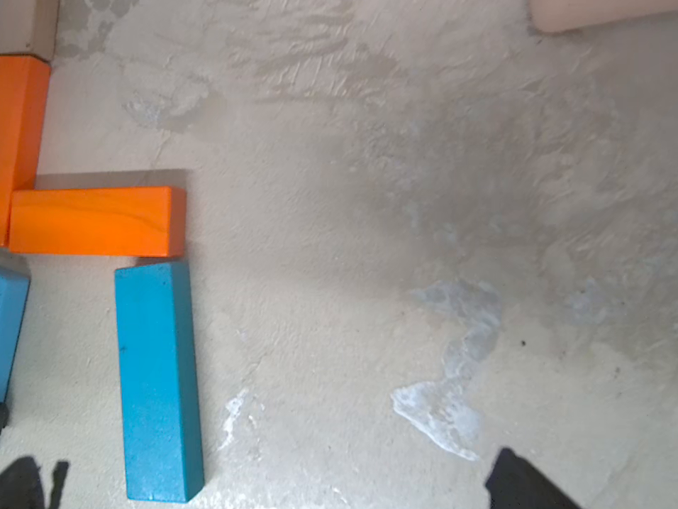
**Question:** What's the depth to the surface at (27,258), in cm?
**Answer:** 22.6 centimeters

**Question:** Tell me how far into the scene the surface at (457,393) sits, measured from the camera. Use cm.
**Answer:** 18.4 centimeters

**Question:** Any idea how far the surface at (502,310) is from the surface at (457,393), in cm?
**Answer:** 3.2 centimeters

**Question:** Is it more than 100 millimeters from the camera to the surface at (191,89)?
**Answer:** yes

